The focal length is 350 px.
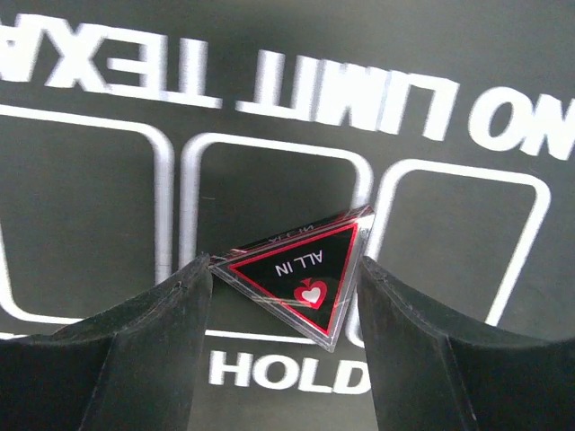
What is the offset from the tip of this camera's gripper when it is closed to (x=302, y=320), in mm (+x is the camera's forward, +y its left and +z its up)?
(8, -8, -25)

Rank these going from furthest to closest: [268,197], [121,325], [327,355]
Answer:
[327,355] → [268,197] → [121,325]

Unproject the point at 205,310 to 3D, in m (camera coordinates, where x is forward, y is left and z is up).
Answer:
(0.134, 0.031, -0.035)

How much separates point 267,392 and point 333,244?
9.3 cm

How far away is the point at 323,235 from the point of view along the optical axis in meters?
0.143

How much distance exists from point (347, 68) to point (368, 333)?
0.314ft

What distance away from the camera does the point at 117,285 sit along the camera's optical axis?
0.154 m

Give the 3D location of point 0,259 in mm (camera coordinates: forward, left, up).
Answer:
(147, 121, -17)

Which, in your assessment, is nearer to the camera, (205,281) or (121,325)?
(121,325)

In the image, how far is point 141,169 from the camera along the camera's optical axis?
13.5 centimetres

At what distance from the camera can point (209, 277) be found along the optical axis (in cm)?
14.0

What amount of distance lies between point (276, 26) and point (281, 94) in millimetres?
22

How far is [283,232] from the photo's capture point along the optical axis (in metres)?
0.148

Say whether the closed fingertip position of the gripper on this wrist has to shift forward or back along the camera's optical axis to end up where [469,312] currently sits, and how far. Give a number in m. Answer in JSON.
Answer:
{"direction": "forward", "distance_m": 0.020}

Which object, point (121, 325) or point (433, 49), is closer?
point (121, 325)

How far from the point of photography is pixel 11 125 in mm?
127

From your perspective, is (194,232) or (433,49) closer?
(433,49)

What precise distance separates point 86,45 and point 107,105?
0.065ft

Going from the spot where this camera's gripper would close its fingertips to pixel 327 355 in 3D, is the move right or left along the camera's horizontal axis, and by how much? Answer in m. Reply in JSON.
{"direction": "right", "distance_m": 0.021}

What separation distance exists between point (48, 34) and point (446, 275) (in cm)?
18.2

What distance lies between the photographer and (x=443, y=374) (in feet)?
0.219

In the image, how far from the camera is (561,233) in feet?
0.511

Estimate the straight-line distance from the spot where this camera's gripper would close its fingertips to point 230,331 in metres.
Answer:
0.046

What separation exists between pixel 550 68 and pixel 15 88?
193 millimetres

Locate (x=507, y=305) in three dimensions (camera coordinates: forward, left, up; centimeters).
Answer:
(16.9, -10.6, -4.2)

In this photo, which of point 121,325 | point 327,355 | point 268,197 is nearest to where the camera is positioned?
point 121,325

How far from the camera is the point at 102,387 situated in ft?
0.198
